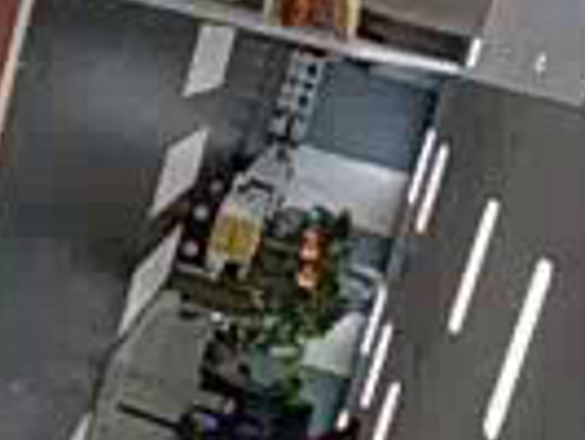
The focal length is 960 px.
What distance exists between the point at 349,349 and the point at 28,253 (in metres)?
8.655

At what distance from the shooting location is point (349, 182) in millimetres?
12916

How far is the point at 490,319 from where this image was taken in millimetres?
7861

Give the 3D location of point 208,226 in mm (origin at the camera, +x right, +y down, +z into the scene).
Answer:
(-822, 53, 9159)

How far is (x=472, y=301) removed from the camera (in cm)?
865.2

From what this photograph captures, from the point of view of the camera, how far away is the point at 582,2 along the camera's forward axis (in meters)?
1.633

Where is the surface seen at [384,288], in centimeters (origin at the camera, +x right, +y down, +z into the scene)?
(114.7, 85.6, 1270.8)

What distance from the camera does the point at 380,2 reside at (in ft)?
6.844

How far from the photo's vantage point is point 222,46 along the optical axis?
7.652 m

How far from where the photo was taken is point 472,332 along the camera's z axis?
325.99 inches

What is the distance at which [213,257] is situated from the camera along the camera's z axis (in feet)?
30.255

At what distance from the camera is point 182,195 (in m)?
7.932

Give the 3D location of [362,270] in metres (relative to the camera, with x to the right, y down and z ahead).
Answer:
(0.875, 0.637, 12.803)

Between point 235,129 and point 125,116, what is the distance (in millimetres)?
4885

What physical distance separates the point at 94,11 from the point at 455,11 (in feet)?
7.113
